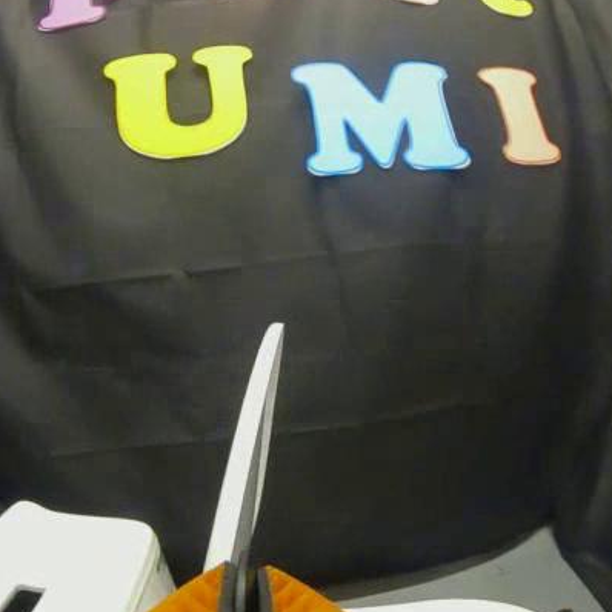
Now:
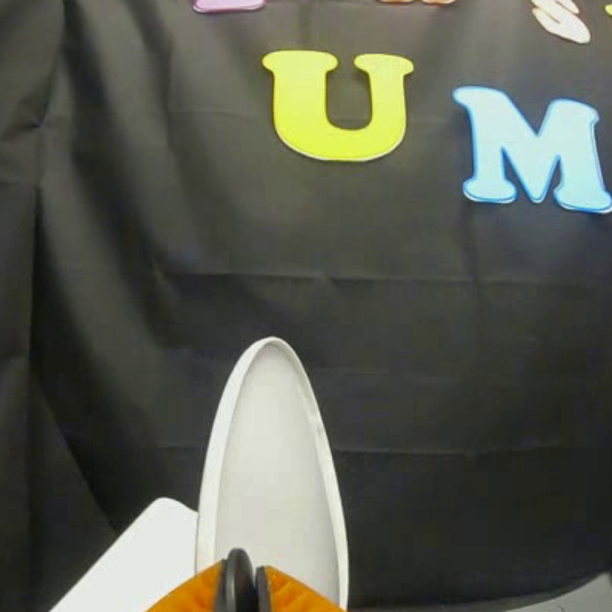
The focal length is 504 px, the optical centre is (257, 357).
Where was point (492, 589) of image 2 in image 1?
[421, 556]
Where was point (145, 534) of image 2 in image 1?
out of view
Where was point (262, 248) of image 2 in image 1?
[117, 252]
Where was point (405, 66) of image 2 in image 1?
[243, 54]
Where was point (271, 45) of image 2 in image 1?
[112, 54]
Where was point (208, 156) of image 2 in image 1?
[57, 170]
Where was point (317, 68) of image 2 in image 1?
[156, 69]
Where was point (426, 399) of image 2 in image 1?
[303, 377]
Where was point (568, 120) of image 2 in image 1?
[414, 82]
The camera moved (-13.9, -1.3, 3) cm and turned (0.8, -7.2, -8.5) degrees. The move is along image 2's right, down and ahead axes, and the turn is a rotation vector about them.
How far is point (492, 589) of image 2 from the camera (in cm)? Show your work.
Same point in image 1: (421, 556)
Lens distortion: too large to triangulate
Estimated depth ≈ 111.6 cm
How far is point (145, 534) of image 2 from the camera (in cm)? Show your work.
Same point in image 1: out of view, so can't triangulate
Estimated depth ≈ 45.9 cm
